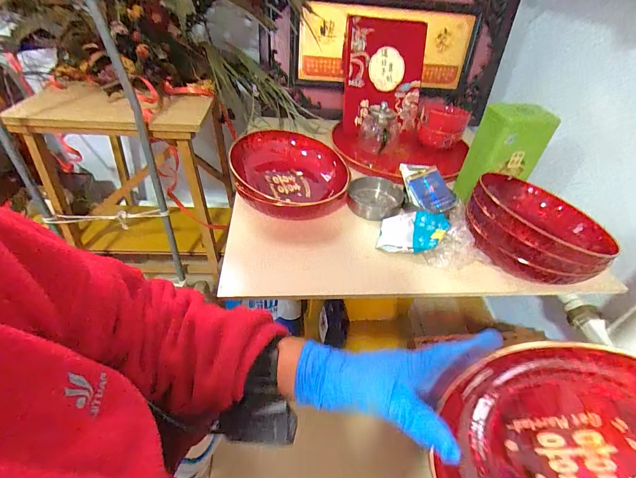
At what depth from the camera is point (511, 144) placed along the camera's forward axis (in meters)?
0.532

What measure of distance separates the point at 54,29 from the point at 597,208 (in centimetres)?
124.6

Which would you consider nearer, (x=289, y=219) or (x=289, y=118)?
(x=289, y=219)

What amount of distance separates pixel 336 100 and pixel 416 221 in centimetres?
48.2

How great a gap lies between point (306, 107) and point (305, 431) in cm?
79.9

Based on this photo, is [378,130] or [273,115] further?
[273,115]

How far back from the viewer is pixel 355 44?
79.0 cm

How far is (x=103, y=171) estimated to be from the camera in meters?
1.097

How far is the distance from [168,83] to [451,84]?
0.697 meters

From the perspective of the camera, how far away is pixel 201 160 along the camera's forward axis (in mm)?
1041

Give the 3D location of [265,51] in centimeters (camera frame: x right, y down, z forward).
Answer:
(-13.0, -46.3, 81.5)

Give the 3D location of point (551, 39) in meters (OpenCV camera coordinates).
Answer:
(0.566, -0.484, 0.797)

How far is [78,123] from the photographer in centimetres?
63.9

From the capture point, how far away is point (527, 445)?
0.280 m

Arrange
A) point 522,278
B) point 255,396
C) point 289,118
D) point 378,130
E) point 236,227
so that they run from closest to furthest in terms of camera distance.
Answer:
1. point 255,396
2. point 522,278
3. point 236,227
4. point 378,130
5. point 289,118

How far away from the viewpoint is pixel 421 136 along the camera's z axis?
2.518ft

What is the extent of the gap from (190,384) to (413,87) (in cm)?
78.9

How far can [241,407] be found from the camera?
0.311m

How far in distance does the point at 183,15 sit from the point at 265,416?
0.825 metres

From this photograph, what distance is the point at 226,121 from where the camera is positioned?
87.2 cm

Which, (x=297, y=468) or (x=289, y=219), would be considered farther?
(x=297, y=468)

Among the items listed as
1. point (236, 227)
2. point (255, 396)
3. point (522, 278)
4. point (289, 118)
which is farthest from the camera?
point (289, 118)

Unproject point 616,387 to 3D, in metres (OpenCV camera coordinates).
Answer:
(0.223, 0.111, 0.246)
